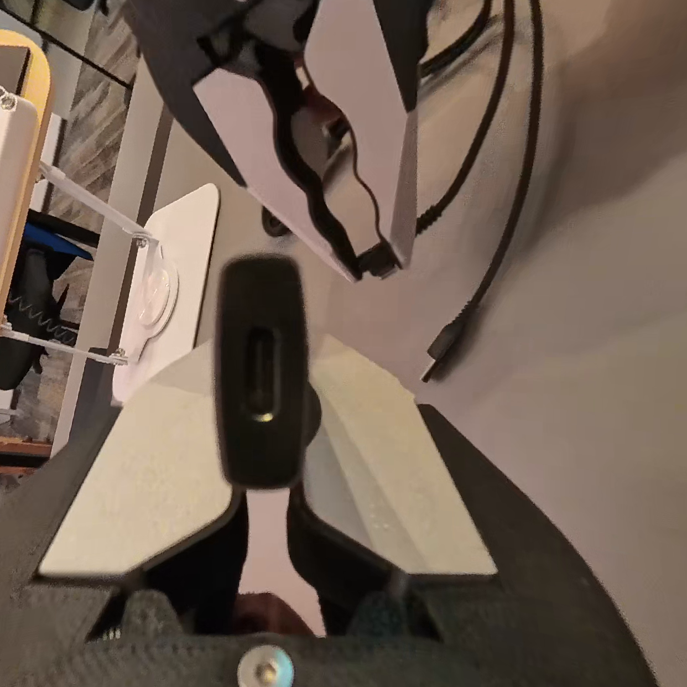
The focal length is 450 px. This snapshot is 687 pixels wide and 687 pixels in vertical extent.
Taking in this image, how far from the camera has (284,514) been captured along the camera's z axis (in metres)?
0.276

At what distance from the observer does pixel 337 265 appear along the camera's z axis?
19.8 cm

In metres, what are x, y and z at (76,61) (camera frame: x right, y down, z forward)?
(-2.853, -2.965, 4.427)

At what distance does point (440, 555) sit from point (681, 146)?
0.649 ft

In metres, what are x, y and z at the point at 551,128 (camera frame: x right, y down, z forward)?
(0.091, -0.097, 0.230)

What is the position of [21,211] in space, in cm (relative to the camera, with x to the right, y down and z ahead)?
(-25.1, -10.2, 31.2)

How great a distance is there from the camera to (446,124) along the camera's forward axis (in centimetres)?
26.8

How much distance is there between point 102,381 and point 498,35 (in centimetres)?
50.4

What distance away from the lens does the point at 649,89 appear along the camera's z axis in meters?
0.208

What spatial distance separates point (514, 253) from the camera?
22.5cm

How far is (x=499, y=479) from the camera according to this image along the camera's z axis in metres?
0.082

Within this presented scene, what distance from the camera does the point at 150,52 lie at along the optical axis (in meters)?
0.153

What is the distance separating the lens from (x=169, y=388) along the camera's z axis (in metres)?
0.093

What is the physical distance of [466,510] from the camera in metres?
0.075

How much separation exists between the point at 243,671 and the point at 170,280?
0.433 m

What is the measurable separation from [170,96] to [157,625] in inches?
6.81

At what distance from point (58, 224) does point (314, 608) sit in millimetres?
2085
